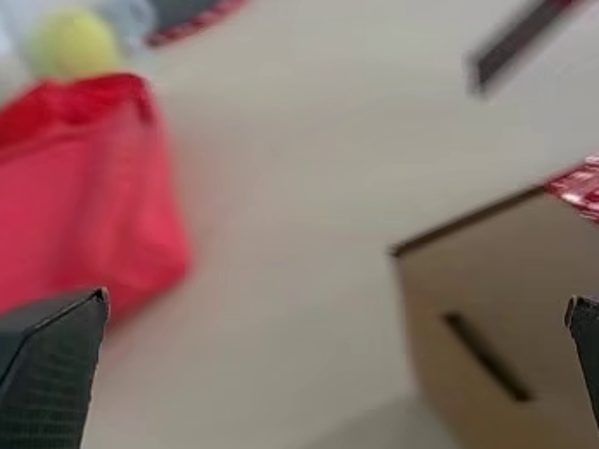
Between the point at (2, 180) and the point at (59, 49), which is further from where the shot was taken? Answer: the point at (59, 49)
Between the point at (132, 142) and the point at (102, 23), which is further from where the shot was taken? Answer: the point at (102, 23)
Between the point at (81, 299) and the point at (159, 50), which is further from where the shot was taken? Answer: the point at (159, 50)
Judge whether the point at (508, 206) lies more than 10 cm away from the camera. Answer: yes
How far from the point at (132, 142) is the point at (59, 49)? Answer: about 16.7 cm
